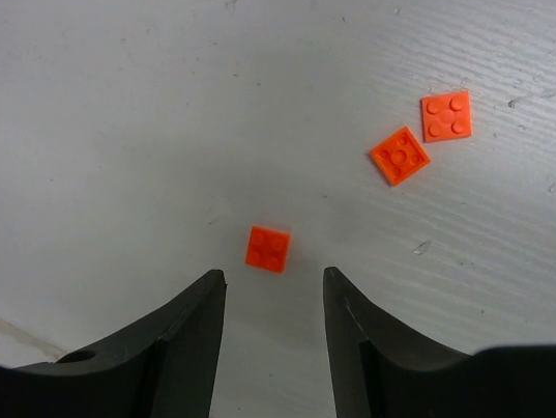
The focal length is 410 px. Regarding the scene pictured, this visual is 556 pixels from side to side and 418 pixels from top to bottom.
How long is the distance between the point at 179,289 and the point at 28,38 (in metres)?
0.127

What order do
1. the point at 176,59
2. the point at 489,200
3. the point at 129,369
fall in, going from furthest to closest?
the point at 176,59 → the point at 489,200 → the point at 129,369

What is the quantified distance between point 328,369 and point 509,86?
12.8 cm

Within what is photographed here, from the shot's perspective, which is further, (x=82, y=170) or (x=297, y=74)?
(x=82, y=170)

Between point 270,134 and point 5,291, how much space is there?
0.153m

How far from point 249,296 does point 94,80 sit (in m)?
0.112

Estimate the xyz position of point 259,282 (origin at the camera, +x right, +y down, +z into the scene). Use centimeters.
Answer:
(-0.8, 3.1, 17.1)

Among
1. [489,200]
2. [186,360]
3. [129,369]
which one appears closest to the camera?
[129,369]

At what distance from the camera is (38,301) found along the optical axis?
19.6cm

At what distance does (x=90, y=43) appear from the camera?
17.5 centimetres

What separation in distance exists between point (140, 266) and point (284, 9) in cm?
12.1

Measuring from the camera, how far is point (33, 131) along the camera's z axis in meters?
0.186

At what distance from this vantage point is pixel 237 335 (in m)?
0.176

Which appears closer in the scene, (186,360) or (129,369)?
(129,369)

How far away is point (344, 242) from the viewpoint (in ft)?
0.529

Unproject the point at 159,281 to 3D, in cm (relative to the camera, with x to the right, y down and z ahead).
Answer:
(-5.2, 3.2, 18.1)

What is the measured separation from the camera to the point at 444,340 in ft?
0.514

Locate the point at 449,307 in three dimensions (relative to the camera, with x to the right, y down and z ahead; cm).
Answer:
(6.6, 3.8, 15.5)

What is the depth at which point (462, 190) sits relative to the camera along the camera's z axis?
5.88 inches

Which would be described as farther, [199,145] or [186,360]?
[199,145]

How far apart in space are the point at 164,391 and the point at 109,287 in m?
0.127

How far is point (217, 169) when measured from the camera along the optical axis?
16.9 cm

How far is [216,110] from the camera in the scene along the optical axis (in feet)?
0.546
